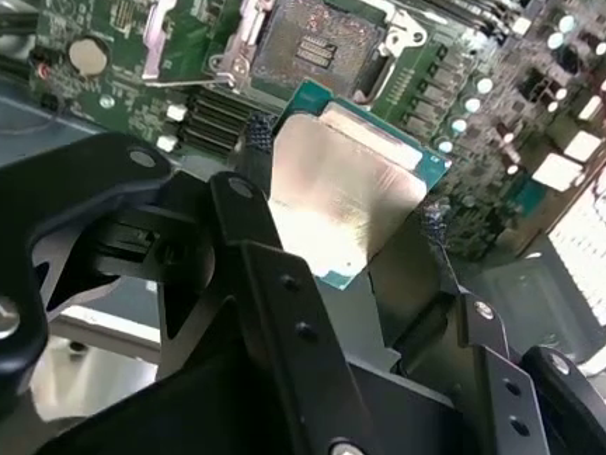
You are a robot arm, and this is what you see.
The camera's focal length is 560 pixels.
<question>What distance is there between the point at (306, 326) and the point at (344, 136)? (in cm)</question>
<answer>~7.0 centimeters</answer>
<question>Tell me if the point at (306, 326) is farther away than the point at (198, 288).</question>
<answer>nope</answer>
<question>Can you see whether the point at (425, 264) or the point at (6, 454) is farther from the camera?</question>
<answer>the point at (425, 264)</answer>
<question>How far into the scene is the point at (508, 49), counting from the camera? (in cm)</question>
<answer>~30.0 centimeters</answer>
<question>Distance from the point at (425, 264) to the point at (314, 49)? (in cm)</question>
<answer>~19.6 centimeters</answer>
